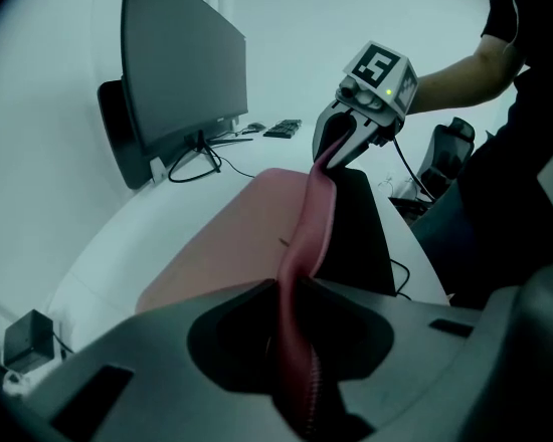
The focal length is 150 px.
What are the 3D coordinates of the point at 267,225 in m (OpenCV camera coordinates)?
(-0.014, 0.007, 0.241)

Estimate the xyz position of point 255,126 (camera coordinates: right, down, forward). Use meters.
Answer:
(-0.126, -0.555, 0.786)

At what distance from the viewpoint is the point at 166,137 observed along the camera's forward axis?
0.799 ft

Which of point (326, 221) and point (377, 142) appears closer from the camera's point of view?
point (326, 221)

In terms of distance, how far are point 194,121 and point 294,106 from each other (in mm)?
920

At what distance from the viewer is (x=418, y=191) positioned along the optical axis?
49.01 inches

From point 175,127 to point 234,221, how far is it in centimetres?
25.2

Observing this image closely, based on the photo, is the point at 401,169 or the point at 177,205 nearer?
the point at 177,205

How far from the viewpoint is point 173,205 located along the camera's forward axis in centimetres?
27.9

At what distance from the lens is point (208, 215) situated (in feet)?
0.852

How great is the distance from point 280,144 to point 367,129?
0.466 metres

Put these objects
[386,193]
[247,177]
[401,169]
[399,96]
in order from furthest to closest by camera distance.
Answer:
[386,193] > [401,169] > [247,177] > [399,96]

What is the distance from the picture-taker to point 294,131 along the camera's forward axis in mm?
710

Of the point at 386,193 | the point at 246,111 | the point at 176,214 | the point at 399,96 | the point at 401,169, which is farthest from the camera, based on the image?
the point at 386,193

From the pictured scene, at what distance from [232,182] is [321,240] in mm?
274

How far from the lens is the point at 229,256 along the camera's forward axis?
200 mm

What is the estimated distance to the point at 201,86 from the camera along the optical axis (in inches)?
11.59

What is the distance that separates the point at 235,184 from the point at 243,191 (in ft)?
0.143

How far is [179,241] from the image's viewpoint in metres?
0.217

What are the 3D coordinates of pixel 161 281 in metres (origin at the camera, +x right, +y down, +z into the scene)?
(-0.149, 0.082, 0.167)

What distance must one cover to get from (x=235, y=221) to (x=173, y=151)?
1.168ft

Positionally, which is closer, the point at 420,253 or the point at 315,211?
the point at 315,211

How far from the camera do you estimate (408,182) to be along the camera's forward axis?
134.2 cm
